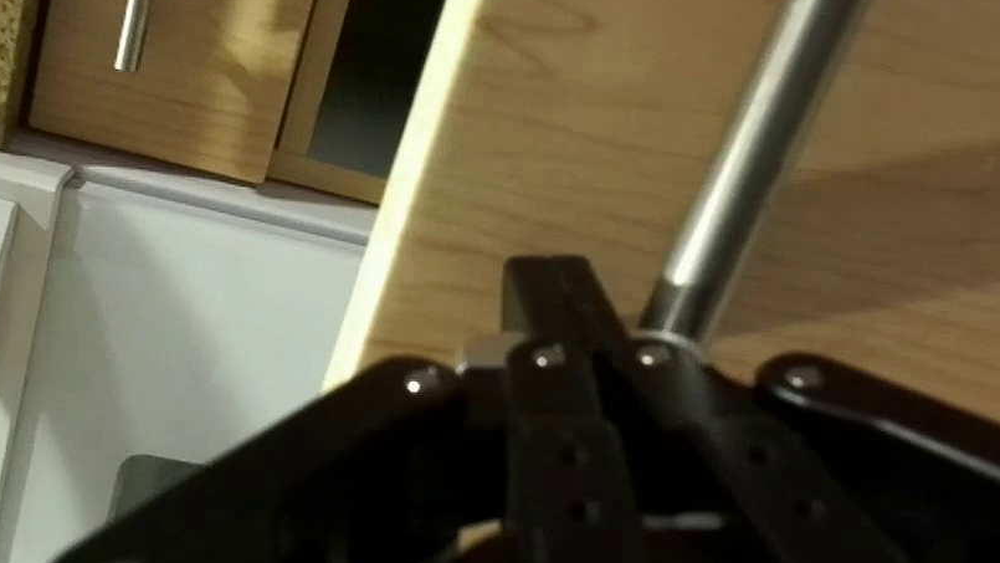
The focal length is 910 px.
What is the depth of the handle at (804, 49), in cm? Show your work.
True span ~ 1.0 cm
Edges: (772, 34), (832, 62)
Apparent span = sqrt((832 - 772)**2 + (62 - 34)**2) = 66 px
Distance = focal length * true span / apparent span = 910 * 1.0 / 66 = 13.8 cm
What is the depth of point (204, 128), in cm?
47.1
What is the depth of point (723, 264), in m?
0.153
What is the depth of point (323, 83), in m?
0.487
